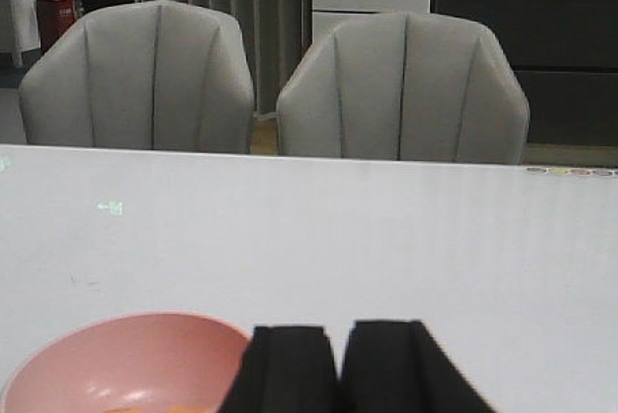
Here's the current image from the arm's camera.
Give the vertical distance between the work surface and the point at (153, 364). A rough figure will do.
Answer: 32 millimetres
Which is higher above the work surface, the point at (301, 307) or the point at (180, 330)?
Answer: The point at (180, 330)
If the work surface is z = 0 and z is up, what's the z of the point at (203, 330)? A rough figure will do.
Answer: 51 millimetres
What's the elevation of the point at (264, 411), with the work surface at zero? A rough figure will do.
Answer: 218 millimetres
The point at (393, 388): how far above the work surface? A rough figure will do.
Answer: 215 millimetres
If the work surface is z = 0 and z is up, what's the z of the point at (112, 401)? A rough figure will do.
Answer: 18 millimetres
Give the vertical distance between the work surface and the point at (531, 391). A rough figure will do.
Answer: 0 millimetres
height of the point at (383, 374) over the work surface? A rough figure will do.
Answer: 216 millimetres
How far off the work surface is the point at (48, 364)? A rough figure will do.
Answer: 51 millimetres
